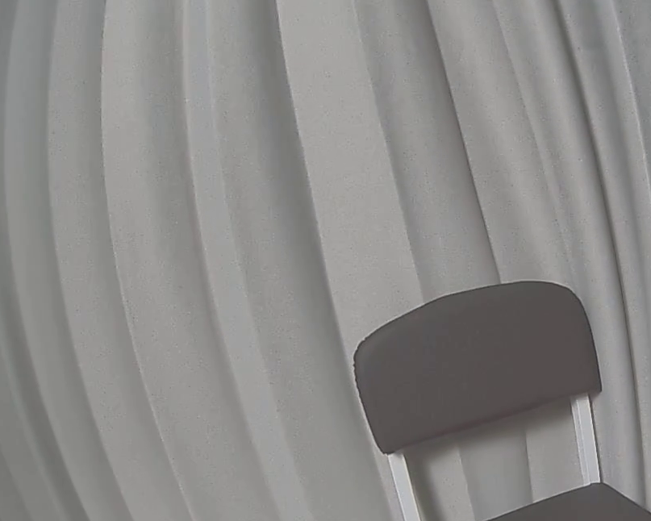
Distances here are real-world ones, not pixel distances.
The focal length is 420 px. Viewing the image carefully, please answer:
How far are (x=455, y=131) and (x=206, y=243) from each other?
46.5 centimetres

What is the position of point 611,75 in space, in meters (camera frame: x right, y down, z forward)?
(0.347, -0.265, 0.450)

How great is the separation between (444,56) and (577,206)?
1.177 ft

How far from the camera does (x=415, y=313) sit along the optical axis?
0.61 meters

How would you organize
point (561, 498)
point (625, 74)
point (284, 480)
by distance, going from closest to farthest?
1. point (625, 74)
2. point (561, 498)
3. point (284, 480)

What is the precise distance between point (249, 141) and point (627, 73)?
0.56 metres

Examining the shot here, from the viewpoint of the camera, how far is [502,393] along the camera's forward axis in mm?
562

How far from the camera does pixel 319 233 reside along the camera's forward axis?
71.2 centimetres

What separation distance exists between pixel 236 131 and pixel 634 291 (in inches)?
25.70

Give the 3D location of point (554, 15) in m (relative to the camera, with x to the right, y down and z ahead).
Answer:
(0.301, -0.380, 0.524)

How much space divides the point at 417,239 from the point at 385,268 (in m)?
0.07

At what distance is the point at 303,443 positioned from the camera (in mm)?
658

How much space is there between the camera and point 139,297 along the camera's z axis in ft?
2.52

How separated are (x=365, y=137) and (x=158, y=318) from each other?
1.543ft

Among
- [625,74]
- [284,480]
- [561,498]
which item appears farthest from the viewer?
[284,480]

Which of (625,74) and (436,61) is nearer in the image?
(625,74)

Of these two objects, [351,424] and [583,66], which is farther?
[351,424]

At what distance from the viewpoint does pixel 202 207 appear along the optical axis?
751 millimetres

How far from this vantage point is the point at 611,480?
537 millimetres

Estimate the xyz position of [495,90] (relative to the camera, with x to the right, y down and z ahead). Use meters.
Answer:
(0.264, -0.296, 0.654)

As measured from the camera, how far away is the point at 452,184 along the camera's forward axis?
2.192ft

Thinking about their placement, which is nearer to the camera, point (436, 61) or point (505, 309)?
point (505, 309)

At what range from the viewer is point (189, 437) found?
2.465 ft
